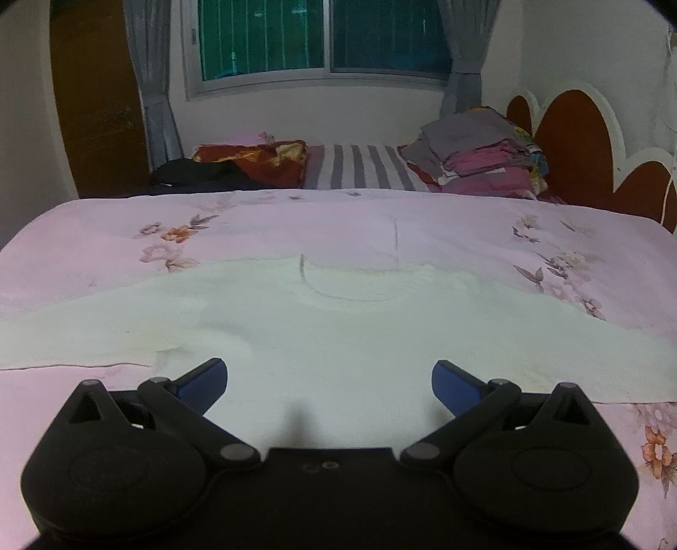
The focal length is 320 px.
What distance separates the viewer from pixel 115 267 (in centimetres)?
38.4

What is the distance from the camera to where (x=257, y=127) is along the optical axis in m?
1.723

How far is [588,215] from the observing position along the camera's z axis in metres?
0.526

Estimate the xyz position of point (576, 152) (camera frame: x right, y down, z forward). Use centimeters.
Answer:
(110.1, -61.9, 99.2)

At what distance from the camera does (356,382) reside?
260 millimetres

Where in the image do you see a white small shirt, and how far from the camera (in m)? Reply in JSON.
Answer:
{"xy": [338, 338], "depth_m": 0.297}

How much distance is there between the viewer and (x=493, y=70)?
140.8cm

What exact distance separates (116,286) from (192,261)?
0.379 feet

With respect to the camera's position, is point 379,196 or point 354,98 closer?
point 379,196

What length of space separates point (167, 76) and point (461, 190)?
5.972 feet

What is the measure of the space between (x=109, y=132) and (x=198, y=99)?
72.3 cm

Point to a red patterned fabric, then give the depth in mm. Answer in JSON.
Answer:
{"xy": [253, 163], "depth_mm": 1261}

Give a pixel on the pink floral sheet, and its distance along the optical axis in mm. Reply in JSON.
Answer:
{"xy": [105, 236], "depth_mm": 451}

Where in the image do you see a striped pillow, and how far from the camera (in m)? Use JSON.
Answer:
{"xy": [360, 167], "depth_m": 1.461}

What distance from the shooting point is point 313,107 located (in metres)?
1.662

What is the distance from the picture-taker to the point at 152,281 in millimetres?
361

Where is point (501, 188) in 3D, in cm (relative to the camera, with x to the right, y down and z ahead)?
(71.8, -42.7, 114.9)

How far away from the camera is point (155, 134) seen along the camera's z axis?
1557mm

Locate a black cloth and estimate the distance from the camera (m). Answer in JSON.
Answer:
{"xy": [198, 173], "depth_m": 1.082}

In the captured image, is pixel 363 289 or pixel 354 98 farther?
pixel 354 98

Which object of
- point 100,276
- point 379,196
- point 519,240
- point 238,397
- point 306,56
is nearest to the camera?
point 238,397

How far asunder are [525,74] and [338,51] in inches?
46.24

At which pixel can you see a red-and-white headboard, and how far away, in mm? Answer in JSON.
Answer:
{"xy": [575, 140], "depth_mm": 979}
